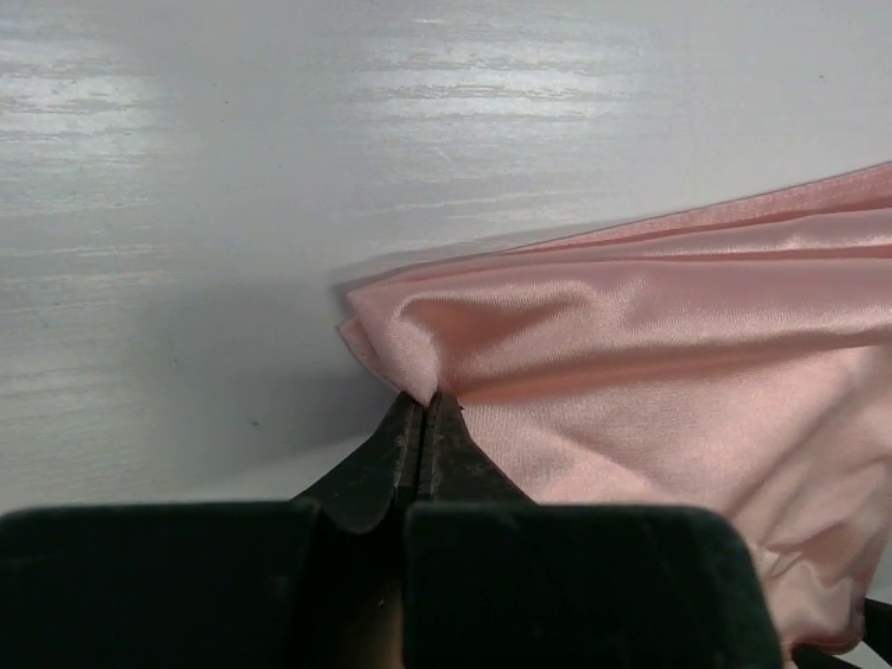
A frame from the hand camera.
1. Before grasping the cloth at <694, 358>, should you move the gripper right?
Yes.
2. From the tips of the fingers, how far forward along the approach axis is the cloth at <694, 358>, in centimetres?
2.4
